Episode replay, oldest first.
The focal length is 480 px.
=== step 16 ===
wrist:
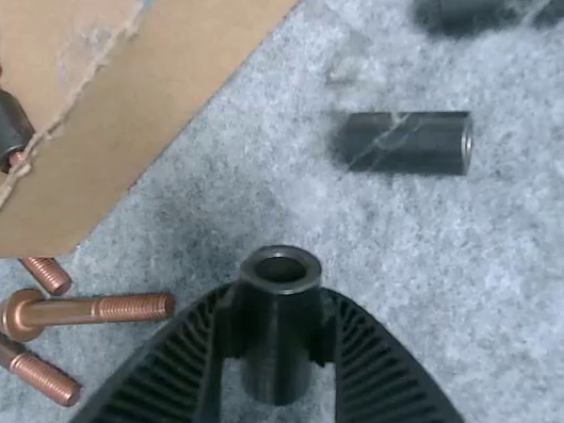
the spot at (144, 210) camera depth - 20 cm
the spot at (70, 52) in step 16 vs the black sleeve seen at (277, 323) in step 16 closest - The black sleeve seen at (277, 323) in step 16
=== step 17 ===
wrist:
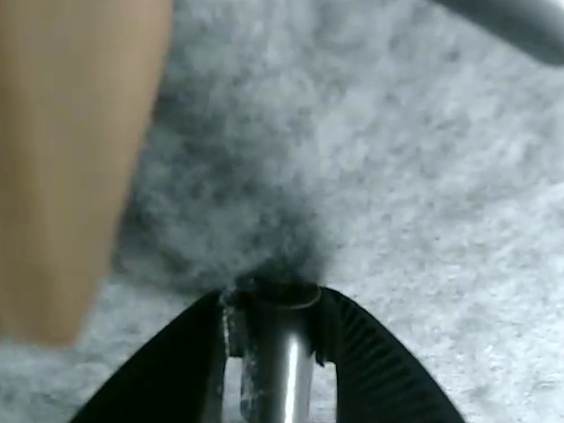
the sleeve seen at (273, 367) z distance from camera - 11 cm
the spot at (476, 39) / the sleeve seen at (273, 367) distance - 8 cm
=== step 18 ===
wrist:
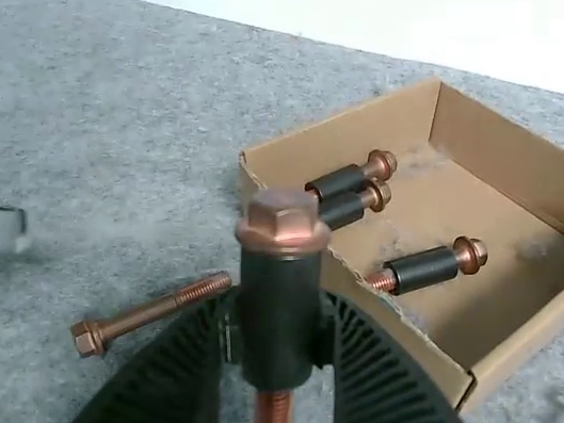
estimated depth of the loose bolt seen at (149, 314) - 23 cm
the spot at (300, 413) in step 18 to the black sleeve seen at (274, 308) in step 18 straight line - 12 cm
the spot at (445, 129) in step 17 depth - 9 cm
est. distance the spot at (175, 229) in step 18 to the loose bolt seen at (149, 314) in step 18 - 7 cm
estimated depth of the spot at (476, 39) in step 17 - 8 cm
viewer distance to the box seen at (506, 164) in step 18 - 30 cm
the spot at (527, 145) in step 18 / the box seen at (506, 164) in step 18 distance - 2 cm
